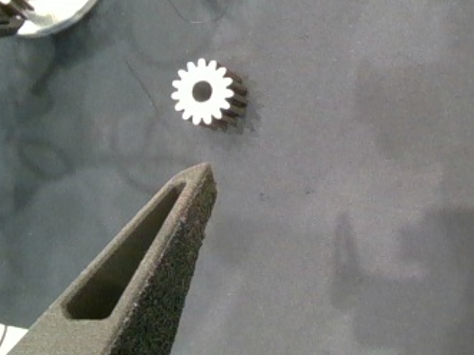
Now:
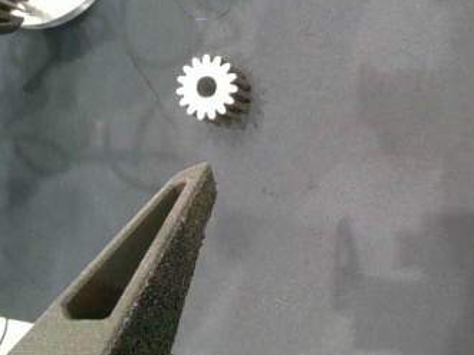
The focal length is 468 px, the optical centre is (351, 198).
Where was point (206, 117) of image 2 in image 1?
[201, 122]
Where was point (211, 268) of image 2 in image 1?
[209, 273]
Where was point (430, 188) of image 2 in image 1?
[429, 193]
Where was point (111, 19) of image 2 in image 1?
[108, 24]
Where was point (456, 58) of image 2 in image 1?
[454, 60]
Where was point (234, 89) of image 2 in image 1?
[230, 94]
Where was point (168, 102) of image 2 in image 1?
[164, 107]
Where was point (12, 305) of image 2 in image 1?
[10, 311]
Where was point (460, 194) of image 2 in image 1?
[459, 199]
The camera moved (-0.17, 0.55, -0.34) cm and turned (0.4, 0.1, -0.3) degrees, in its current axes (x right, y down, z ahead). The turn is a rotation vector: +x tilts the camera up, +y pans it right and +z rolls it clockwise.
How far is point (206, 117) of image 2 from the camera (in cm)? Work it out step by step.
In image 1: (201, 122)
Lens distortion: small
Without the rotation = (201, 122) rotated by (-0.4, -0.1, 0.3) degrees = (201, 125)
Shift in y = 125 - 117 = 8 px, too small to triangulate
Depth by eye ≈ 30.2 cm
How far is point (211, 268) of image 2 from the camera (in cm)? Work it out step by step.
In image 1: (209, 273)
Lens distortion: small
Without the rotation = (209, 273) rotated by (-0.4, -0.1, 0.3) degrees = (208, 276)
Shift in y = 276 - 268 = 8 px, too small to triangulate
Depth by eye ≈ 32.2 cm
